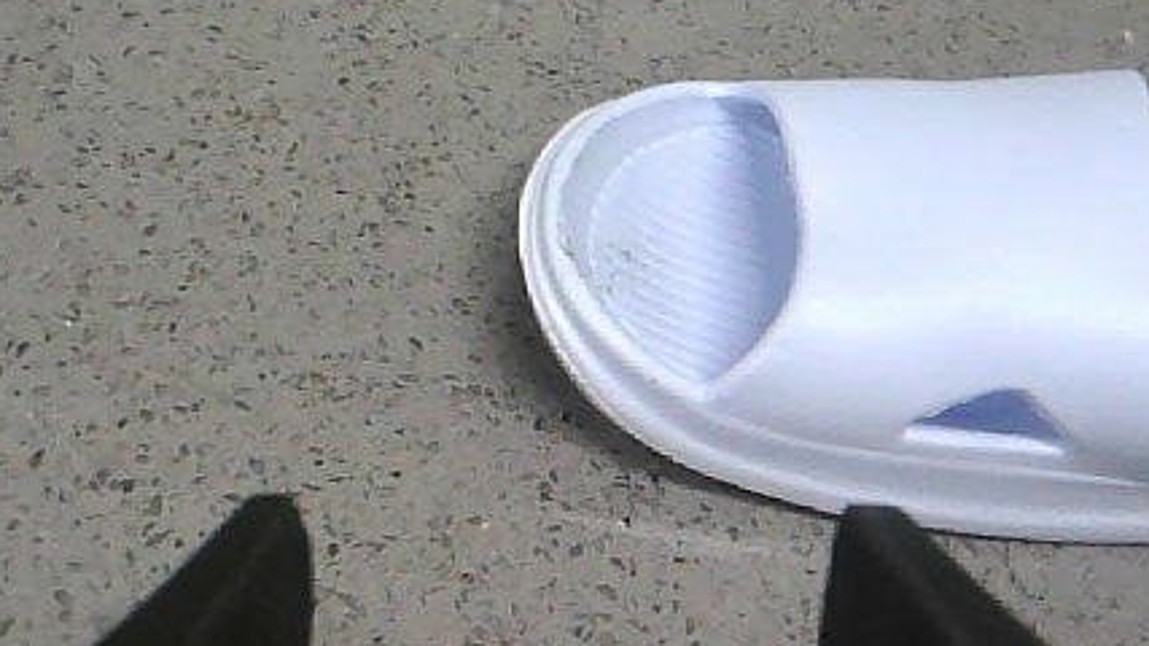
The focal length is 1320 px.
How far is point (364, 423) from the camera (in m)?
0.24
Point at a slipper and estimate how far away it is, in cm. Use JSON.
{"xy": [970, 308], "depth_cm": 23.4}
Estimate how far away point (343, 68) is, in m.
0.30
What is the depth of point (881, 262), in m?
0.24
